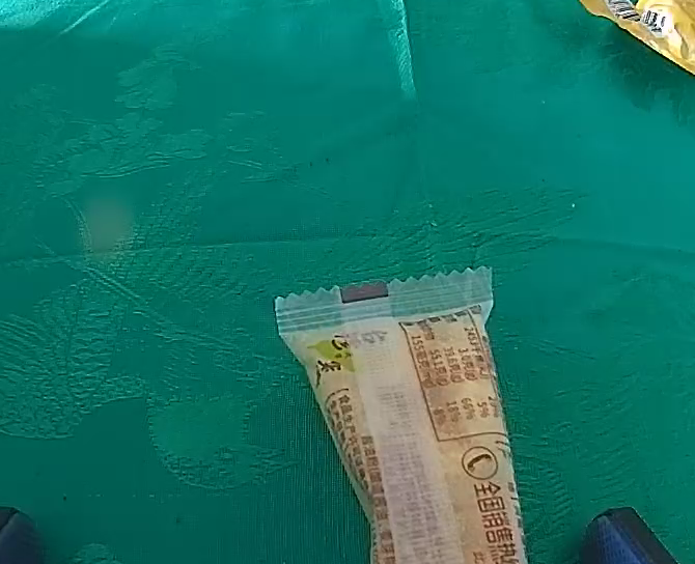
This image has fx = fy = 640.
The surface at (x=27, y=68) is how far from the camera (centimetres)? 21 cm
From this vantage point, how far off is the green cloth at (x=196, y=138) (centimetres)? 18 cm
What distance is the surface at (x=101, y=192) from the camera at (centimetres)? 16 cm
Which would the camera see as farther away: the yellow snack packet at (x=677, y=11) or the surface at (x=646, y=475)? the yellow snack packet at (x=677, y=11)
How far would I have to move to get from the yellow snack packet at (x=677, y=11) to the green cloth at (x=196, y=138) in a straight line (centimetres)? 20 cm
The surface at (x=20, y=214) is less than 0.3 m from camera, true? yep
